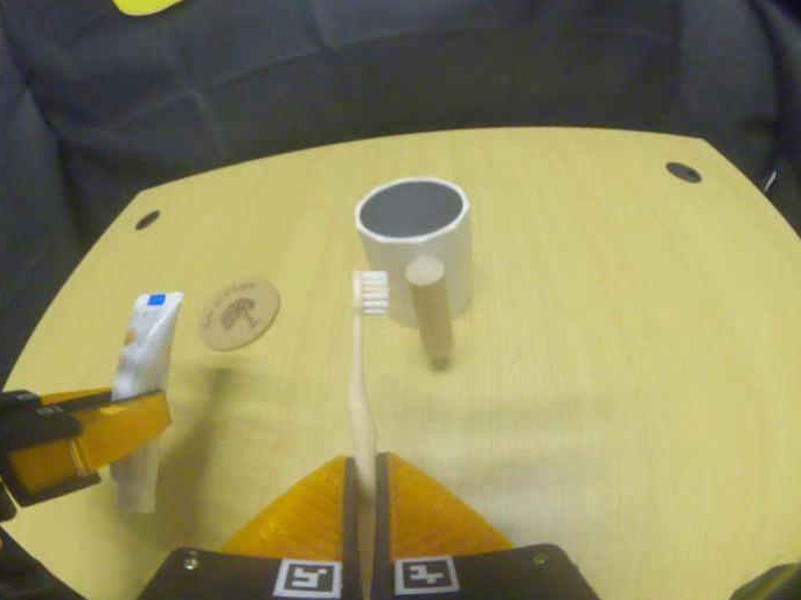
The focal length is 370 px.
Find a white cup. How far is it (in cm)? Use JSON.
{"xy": [411, 209], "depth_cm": 32.5}
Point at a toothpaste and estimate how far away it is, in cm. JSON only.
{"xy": [141, 372], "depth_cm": 21.7}
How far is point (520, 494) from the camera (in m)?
0.211
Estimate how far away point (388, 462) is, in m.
0.137
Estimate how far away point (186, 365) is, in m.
0.362
